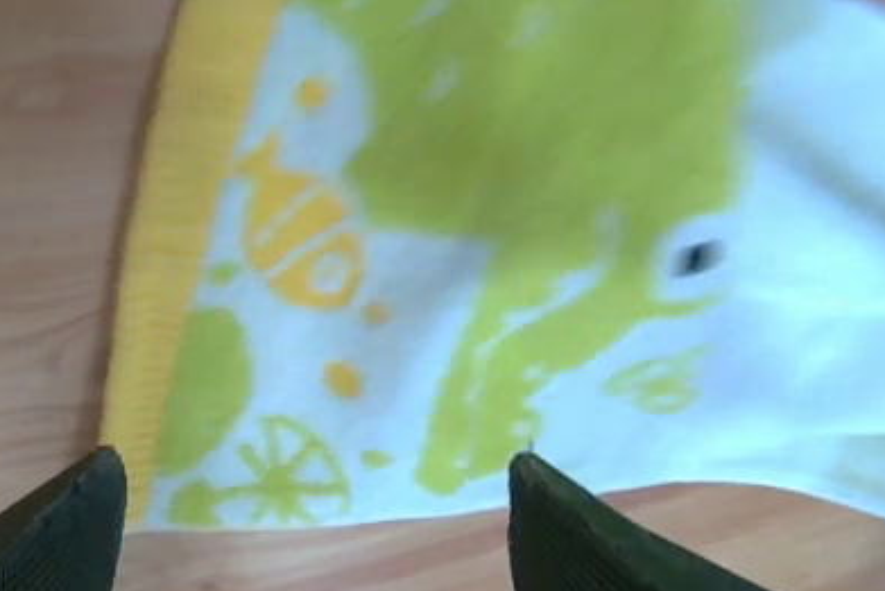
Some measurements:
**Question:** Estimate the left/right move needed to align the gripper with the towel at pixel 544,150.
(1) right 5.9 centimetres
(2) left 5.9 centimetres
**Answer:** (1) right 5.9 centimetres

**Question:** Would the gripper still be short of the towel at pixel 544,150 after advancing 30 centimetres in the direction it points?
(1) Yes
(2) No
**Answer:** (2) No

